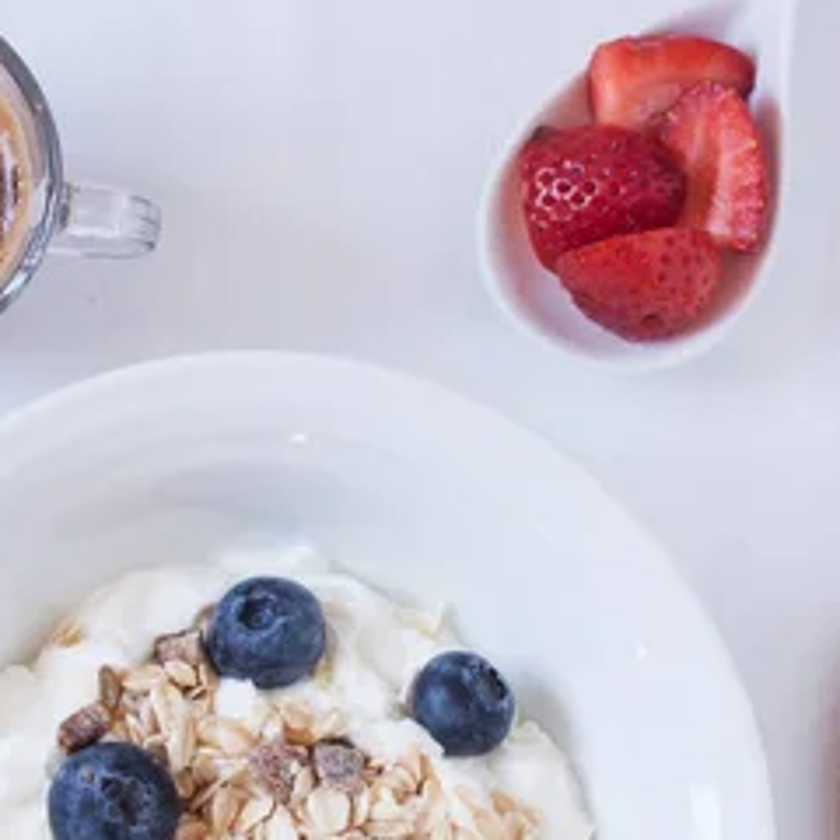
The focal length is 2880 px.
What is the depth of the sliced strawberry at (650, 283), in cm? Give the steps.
Edge pixels: (556, 277), (725, 277)
True size ≈ 2.7 cm
Apparent size = 725 − 556 = 169 px
Depth = focal length × true size / apparent size = 2880 × 2.7 / 169 = 46.0 cm
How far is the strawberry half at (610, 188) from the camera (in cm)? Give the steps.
Edge pixels: (516, 195), (684, 195)
True size ≈ 2.8 cm
Apparent size = 684 − 516 = 168 px
Depth = focal length × true size / apparent size = 2880 × 2.8 / 168 = 48.0 cm
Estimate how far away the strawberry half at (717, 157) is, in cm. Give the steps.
Edge pixels: (704, 82), (750, 254)
True size ≈ 2.9 cm
Apparent size = √((750 − 704)² + (254 − 82)²) = 178 px
Depth = focal length × true size / apparent size = 2880 × 2.9 / 178 = 46.9 cm
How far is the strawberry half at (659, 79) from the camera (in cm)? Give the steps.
Edge pixels: (584, 93), (755, 65)
True size ≈ 2.9 cm
Apparent size = √((755 − 584)² + (93 − 65)²) = 173 px
Depth = focal length × true size / apparent size = 2880 × 2.9 / 173 = 48.3 cm
